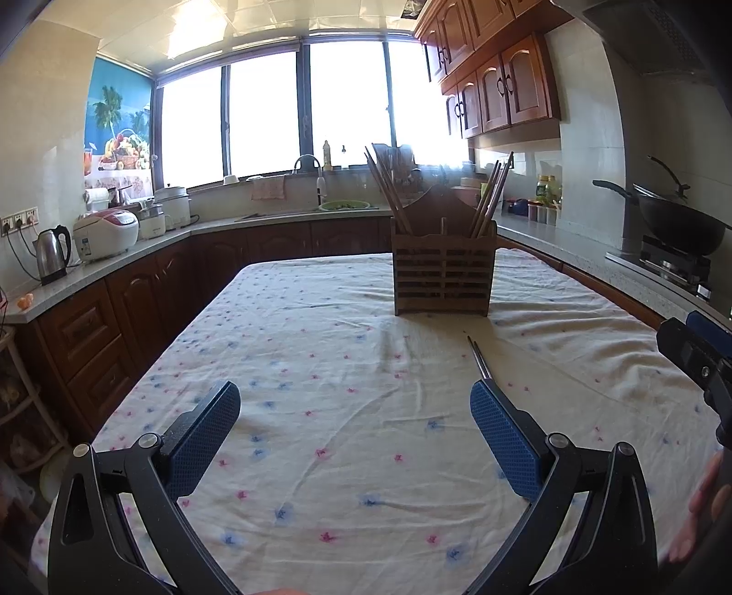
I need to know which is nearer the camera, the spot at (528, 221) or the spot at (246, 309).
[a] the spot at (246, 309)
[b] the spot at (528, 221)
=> [a]
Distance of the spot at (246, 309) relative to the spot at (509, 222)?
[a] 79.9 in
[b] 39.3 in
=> [b]
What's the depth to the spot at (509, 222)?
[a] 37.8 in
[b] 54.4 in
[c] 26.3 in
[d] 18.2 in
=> [a]
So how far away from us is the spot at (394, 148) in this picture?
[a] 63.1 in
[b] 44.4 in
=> [a]
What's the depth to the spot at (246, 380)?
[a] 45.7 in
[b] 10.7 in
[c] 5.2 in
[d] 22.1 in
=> [b]
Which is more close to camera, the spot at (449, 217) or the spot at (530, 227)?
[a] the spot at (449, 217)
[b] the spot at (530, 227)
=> [a]
